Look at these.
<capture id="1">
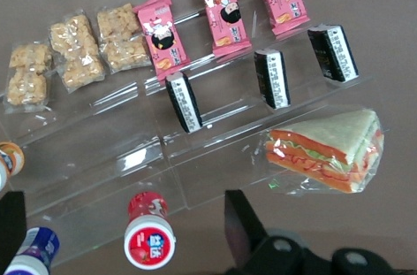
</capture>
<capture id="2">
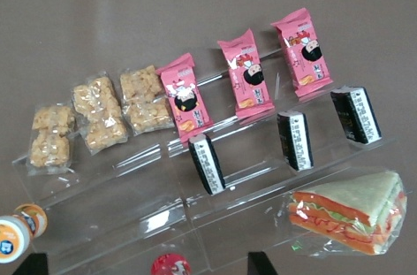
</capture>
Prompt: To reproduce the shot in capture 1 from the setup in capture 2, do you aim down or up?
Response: down

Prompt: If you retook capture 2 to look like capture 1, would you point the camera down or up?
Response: down

